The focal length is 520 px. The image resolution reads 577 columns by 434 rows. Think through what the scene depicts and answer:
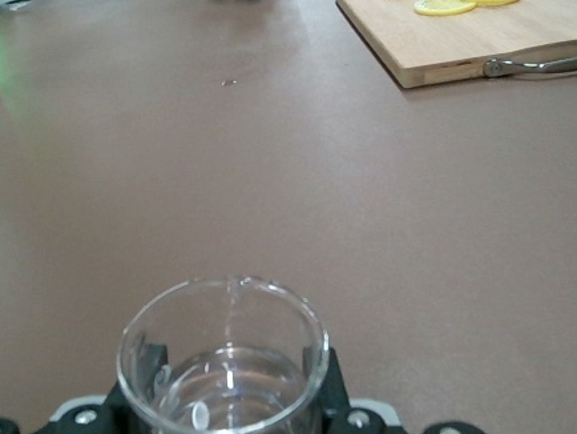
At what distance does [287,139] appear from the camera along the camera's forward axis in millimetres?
338

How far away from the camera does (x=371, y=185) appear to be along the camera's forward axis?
278 millimetres

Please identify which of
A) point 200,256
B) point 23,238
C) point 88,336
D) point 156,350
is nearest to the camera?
point 156,350

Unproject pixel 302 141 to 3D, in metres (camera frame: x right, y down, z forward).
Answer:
(0.009, -0.049, 0.331)

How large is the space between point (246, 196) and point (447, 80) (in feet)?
0.622

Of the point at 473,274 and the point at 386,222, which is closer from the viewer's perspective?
the point at 473,274

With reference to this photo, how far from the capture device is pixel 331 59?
45.7 centimetres

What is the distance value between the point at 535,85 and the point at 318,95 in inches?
6.01

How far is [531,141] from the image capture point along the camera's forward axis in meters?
0.293

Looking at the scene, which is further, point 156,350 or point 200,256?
point 200,256

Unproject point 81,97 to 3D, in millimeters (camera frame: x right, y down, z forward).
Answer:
(-193, -111, 469)

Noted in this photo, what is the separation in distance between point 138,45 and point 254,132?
0.322 meters

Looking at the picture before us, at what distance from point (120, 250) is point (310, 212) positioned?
3.85 inches

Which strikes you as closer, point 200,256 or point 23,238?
point 200,256

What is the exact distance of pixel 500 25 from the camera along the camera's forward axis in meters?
0.421

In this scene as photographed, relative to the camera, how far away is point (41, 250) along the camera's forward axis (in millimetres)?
267

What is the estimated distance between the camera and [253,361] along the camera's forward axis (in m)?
0.164

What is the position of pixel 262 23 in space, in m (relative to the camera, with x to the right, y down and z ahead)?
(-0.031, -0.232, 0.603)

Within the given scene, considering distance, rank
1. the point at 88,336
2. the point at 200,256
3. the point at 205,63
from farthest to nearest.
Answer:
the point at 205,63 > the point at 200,256 > the point at 88,336

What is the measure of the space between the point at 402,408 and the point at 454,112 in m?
0.225

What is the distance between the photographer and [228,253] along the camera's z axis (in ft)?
0.804

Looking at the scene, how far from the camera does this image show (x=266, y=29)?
572 mm

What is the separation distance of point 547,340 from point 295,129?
0.212 metres
